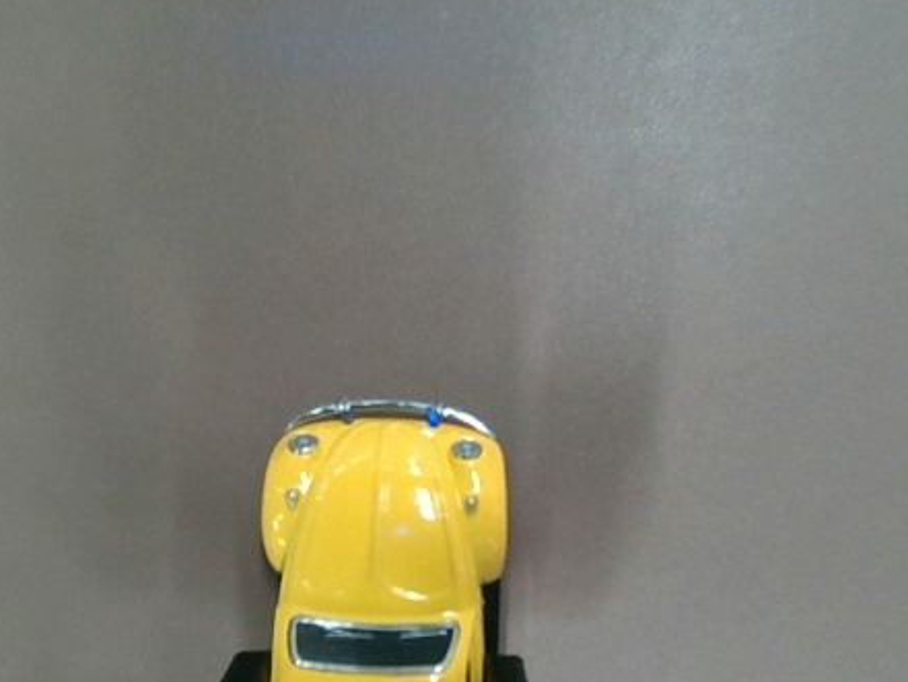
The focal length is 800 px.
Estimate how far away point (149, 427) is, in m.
0.171
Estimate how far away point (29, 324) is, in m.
0.171
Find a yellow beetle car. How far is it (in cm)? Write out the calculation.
Location: (386, 489)
Endpoints: (272, 650), (484, 650)
Apparent span = 484 - 272 = 212 px
True span ≈ 3.6 cm
Depth = focal length × true span / apparent span = 800 × 3.6 / 212 = 13.6 cm
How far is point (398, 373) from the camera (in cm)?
16.8
